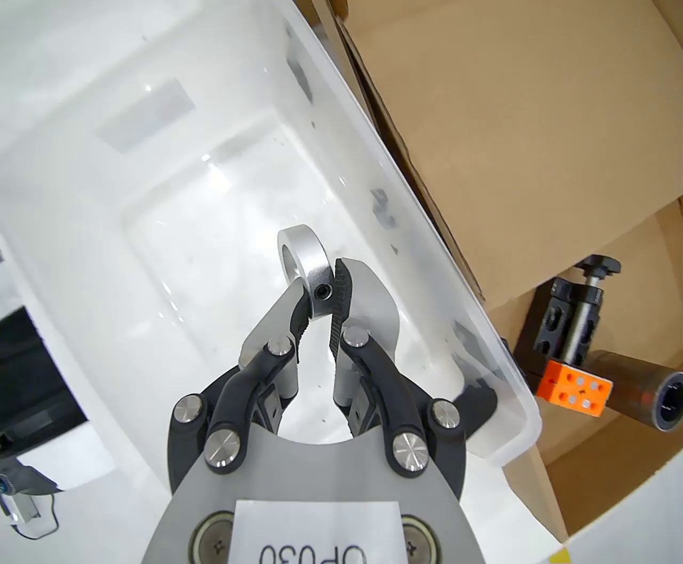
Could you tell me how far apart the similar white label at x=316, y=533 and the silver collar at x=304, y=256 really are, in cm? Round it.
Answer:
9 cm.
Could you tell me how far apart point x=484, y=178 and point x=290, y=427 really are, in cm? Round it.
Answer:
25 cm.
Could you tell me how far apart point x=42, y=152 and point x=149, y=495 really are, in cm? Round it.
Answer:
33 cm.
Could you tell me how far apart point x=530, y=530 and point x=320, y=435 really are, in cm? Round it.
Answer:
25 cm.
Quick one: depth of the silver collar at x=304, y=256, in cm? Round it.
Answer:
11 cm.
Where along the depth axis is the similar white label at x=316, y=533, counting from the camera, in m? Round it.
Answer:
0.05 m.
